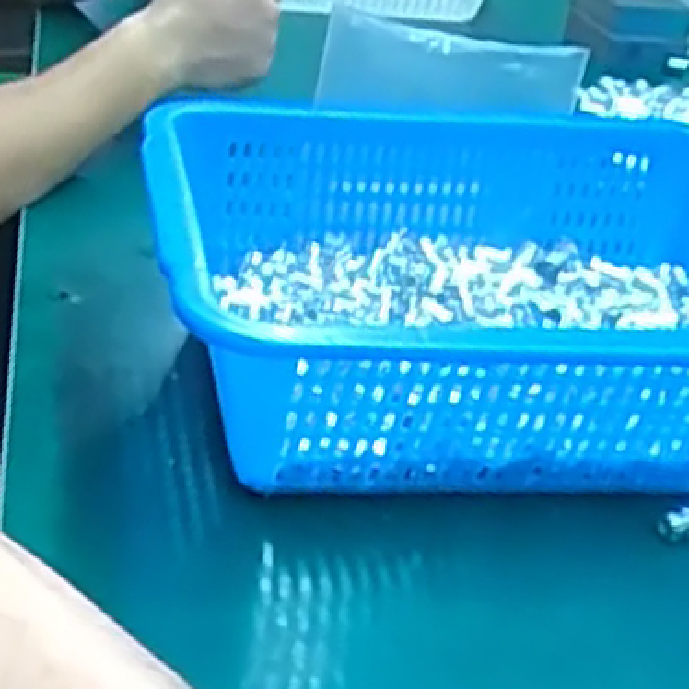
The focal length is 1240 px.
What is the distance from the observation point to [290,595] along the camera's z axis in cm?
47.1

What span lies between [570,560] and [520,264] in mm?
181

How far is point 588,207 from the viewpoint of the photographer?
2.153ft

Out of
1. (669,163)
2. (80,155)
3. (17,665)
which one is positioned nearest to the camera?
(17,665)

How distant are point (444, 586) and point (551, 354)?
105 mm

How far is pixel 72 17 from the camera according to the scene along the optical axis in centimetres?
99.8

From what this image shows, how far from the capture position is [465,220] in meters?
0.650

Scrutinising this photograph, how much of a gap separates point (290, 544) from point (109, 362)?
0.139 metres

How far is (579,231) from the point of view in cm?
66.2

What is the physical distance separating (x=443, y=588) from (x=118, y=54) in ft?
1.352

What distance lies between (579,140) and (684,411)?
0.195 m

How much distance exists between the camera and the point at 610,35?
109.1 cm

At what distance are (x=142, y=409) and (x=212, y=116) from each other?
0.156 meters

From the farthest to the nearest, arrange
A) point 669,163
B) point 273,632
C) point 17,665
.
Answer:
point 669,163 → point 273,632 → point 17,665

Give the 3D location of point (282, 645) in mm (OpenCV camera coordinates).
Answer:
(-23, 110, 462)

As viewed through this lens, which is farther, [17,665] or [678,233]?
[678,233]

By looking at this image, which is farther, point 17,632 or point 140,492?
point 140,492

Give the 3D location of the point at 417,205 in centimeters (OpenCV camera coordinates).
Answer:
(3.6, -7.1, 63.9)

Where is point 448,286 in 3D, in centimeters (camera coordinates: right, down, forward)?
(4.5, -2.6, 55.9)

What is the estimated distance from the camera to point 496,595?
0.476 metres

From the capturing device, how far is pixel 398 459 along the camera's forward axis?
0.487 metres

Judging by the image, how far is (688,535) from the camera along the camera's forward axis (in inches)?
20.22

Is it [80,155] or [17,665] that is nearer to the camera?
[17,665]
